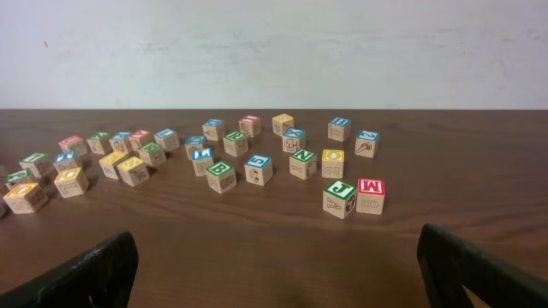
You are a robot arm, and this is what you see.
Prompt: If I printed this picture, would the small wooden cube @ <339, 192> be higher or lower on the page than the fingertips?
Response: higher

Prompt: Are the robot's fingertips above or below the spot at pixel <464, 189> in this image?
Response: below

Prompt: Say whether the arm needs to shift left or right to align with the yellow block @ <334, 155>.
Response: right

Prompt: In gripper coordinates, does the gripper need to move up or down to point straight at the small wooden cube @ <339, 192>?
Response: down

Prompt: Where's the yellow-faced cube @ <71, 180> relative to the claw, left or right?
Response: left

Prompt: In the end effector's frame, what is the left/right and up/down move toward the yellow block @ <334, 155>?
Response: right by 8.7 centimetres; down by 9.6 centimetres

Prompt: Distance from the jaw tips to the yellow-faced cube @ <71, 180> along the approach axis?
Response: 27.0 centimetres

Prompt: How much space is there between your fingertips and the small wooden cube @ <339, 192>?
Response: 24.4 centimetres

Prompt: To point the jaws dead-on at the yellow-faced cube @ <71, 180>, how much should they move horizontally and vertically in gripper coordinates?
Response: left by 28.9 centimetres; down by 12.9 centimetres

